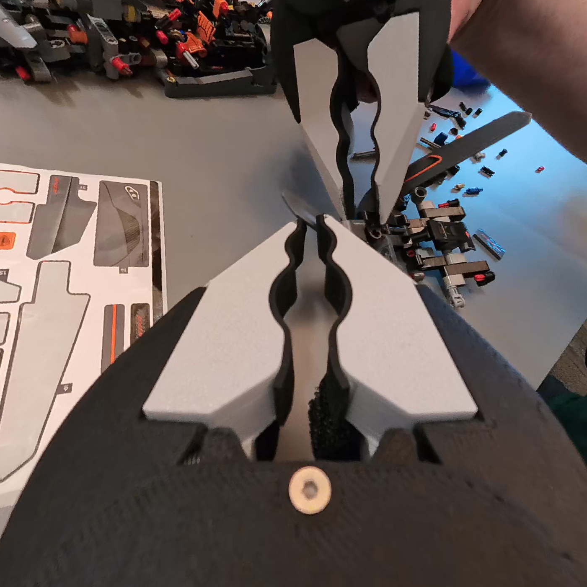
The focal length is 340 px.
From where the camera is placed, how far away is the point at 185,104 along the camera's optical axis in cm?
24.1

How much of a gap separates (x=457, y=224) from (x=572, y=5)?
0.496 feet

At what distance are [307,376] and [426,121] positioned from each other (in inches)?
14.40

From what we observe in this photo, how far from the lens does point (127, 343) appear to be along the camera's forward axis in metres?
0.16

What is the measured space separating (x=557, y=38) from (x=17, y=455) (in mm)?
353

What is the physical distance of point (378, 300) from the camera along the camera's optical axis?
3.50 inches

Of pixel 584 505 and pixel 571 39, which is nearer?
pixel 584 505

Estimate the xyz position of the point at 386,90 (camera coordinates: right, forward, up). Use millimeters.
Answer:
(46, 154, 101)

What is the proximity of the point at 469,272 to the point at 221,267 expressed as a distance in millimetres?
181

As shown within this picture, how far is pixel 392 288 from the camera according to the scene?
93 millimetres

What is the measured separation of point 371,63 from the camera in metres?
0.15

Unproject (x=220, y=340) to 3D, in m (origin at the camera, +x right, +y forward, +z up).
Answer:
(-0.017, 0.081, -0.010)

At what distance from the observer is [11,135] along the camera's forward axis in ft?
0.59

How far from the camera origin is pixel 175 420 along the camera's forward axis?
67mm

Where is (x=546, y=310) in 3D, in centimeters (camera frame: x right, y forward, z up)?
(22.1, 28.6, -1.3)

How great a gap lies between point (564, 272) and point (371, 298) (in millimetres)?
354

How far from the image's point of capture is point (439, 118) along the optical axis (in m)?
0.41

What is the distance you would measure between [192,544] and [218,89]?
0.29 m

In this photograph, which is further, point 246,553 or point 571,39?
point 571,39

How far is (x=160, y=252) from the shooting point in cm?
18.1
